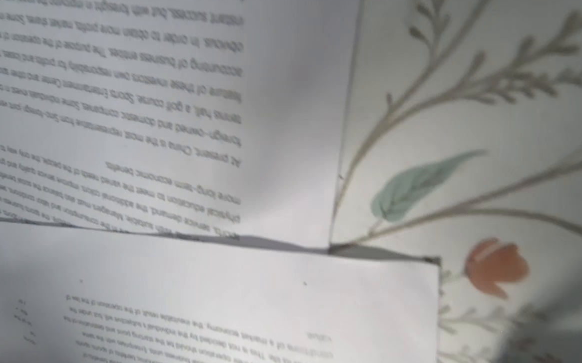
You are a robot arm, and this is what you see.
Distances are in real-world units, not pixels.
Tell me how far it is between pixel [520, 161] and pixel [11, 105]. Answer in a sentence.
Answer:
The actual distance between pixel [520, 161] and pixel [11, 105] is close to 185 mm.
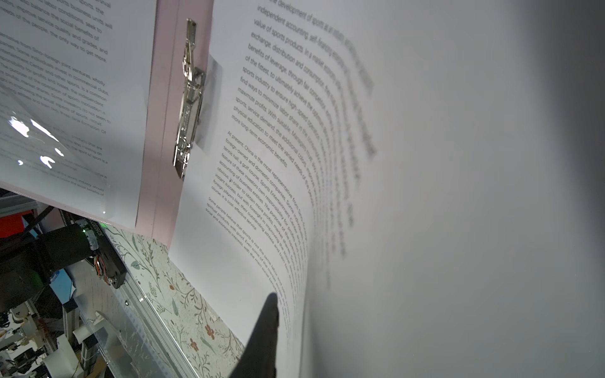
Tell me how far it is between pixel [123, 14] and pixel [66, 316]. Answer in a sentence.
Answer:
The actual distance between pixel [123, 14] and pixel [66, 316] is close to 934 mm.
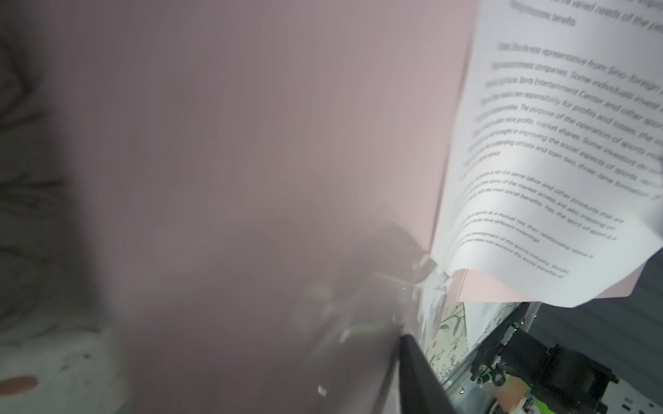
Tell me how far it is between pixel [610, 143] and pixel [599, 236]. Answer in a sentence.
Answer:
The actual distance between pixel [610, 143] and pixel [599, 236] is close to 57 mm.
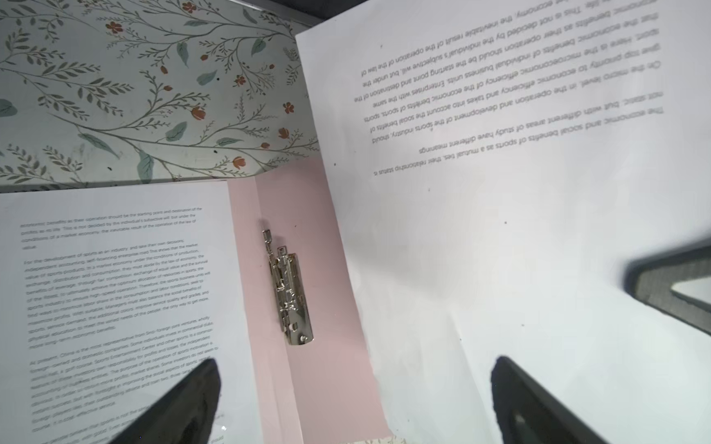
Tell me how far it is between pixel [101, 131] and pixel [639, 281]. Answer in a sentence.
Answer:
The actual distance between pixel [101, 131] and pixel [639, 281] is close to 462 mm.
